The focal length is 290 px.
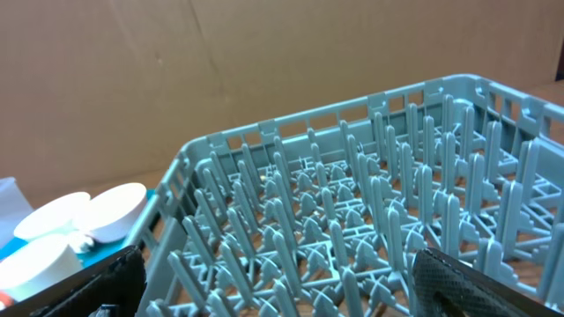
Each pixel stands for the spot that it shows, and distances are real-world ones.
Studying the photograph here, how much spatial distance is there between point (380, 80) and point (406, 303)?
43.9 cm

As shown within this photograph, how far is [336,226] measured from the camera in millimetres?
259

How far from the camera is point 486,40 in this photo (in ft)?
1.78

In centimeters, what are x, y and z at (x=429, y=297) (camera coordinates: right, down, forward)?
(4.6, 4.3, 8.6)

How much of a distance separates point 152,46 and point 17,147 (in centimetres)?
44.1

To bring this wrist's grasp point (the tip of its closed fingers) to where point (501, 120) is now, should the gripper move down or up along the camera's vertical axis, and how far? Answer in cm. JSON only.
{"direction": "up", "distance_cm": 8.7}

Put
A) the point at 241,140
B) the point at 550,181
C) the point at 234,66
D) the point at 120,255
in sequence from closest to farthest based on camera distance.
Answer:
1. the point at 120,255
2. the point at 550,181
3. the point at 241,140
4. the point at 234,66

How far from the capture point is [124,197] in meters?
0.50

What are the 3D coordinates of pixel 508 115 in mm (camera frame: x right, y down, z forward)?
(314, -57, 388)

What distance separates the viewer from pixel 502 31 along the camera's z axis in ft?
1.76

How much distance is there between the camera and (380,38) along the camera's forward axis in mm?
543

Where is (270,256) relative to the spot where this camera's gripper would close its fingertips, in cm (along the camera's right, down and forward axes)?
(-1.1, 8.8, 25.6)

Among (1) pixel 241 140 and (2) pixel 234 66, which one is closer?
(1) pixel 241 140

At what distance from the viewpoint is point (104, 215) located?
1.533 ft

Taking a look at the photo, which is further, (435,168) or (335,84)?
(335,84)

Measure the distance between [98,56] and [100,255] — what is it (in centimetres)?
38.4

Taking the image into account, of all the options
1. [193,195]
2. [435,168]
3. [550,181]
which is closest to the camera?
[550,181]

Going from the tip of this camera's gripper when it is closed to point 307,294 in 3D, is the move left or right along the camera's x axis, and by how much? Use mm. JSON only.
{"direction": "right", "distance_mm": 29}

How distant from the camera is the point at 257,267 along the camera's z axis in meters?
0.35

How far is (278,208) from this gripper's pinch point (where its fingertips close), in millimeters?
217

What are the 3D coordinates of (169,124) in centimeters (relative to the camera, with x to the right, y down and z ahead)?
(-24.5, -7.3, 63.7)

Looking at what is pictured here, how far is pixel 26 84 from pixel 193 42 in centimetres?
37.6

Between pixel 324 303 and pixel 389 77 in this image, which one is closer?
pixel 324 303

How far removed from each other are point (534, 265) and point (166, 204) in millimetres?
413

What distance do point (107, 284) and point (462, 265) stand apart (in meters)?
0.10

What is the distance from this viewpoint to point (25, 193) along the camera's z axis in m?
0.74

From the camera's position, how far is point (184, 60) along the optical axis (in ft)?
1.86
